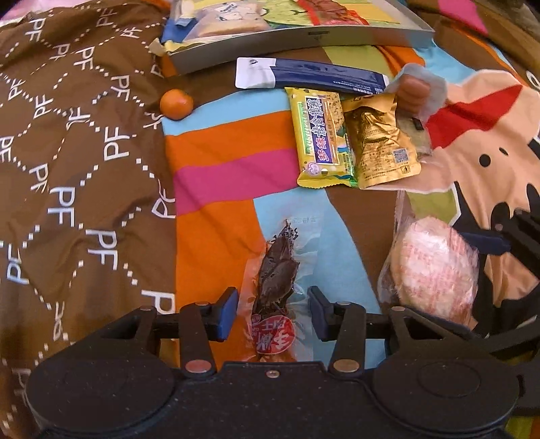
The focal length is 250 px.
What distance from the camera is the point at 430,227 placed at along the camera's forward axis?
0.145 metres

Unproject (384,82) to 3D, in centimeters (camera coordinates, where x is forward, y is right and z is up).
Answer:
(23.5, 13.0, 17.5)

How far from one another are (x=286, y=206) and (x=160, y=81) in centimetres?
21.5

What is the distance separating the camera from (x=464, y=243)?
0.144 metres

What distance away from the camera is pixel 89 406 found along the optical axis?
0.035 m

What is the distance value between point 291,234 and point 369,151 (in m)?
0.115

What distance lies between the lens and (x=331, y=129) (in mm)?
217

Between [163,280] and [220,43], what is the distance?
23.9 centimetres

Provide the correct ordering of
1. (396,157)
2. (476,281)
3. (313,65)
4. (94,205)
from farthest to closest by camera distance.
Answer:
(313,65) → (396,157) → (94,205) → (476,281)

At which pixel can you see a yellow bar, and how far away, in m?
(321, 138), 0.213 m

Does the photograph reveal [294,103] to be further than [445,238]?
Yes

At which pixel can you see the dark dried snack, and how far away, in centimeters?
[278, 270], 15.1 centimeters

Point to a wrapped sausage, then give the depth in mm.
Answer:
[413, 91], 183 mm

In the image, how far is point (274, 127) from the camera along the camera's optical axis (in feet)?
0.726

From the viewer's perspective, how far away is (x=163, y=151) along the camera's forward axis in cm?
21.1

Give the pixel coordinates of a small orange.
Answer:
[176, 104]

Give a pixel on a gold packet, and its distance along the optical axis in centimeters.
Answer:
(381, 145), 20.6 centimeters

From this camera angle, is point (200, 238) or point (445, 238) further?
point (200, 238)

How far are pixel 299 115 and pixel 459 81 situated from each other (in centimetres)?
24.7

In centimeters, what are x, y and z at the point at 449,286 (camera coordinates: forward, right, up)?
(12.8, 11.2, -3.4)

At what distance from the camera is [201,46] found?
0.676 ft

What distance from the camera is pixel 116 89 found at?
20.5 cm

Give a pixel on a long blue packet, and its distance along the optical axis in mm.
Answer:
(311, 76), 219 mm
